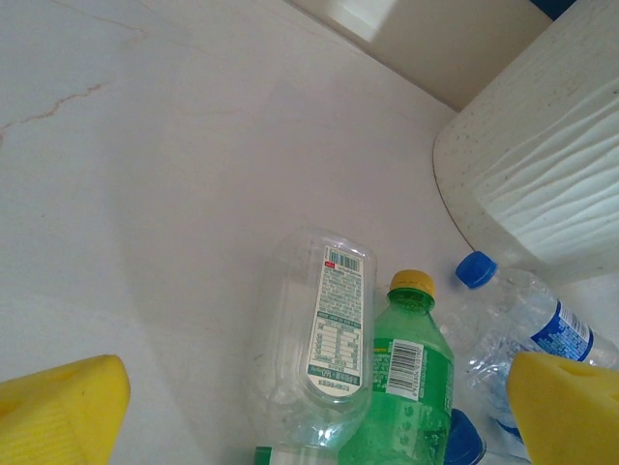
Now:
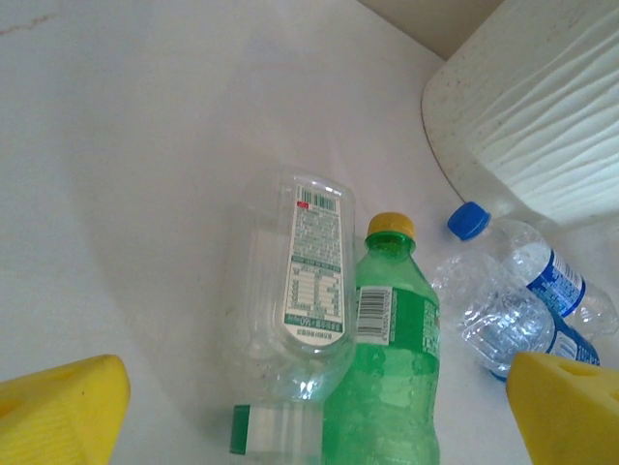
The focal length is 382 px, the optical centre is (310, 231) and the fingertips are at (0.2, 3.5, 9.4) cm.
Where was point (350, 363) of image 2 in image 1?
[365, 414]
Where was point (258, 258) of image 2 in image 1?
[287, 311]
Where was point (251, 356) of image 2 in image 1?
[276, 402]
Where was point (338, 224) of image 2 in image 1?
[360, 283]
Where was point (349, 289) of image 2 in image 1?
[368, 344]
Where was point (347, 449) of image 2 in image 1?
out of view
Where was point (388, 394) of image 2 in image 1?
[401, 445]
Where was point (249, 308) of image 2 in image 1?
[277, 357]
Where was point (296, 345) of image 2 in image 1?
[317, 394]
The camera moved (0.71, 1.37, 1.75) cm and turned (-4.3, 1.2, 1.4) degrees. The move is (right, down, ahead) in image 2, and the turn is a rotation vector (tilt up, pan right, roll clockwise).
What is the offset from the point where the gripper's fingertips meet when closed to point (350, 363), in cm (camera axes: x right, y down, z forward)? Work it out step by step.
In image 1: (365, 414)
Lens distortion: small, but there's too little parallax to triangulate reliably
Depth ≈ 17.6 cm
Right of the camera = (x − centre x) × depth / focal length = (350 − 310) × 17.6 / 382 = 1.8 cm
Down from the camera = (y − centre y) × depth / focal length = (363 − 231) × 17.6 / 382 = 6.1 cm
From the fingertips = (right, down, depth) − fingertips = (1.8, 6.1, 17.6) − (0.2, 3.5, 9.4) = (1.6, 2.6, 8.2) cm
Between the fingers? no
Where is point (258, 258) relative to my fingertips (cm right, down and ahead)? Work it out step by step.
In image 1: (287, 311)
Lens distortion: small
Without the rotation = (287, 311) rotated by (4.3, -1.2, -1.4) degrees = (281, 282)
Disparity in y = 282 − 258 = 24 px
Pixels from centre = 282 − 231 = 51 px
Depth = (focal length × move down − pixels from centre × move ahead) / disparity = (382 × 1.37 − 51 × 1.75) / 24 = (523.34 − 89.25) / 24 = 434.09 / 24 = 18.1 cm
Right of the camera = (x − centre x) × depth / focal length = (258 − 310) × 18.1 / 382 = -2.5 cm
Down from the camera = (y − centre y) × depth / focal length = (258 − 231) × 18.1 / 382 = 1.3 cm
From the fingertips = (right, down, depth) − fingertips = (-2.5, 1.3, 18.1) − (0.2, 3.5, 9.4) = (-2.7, -2.2, 8.7) cm
Between the fingers? no
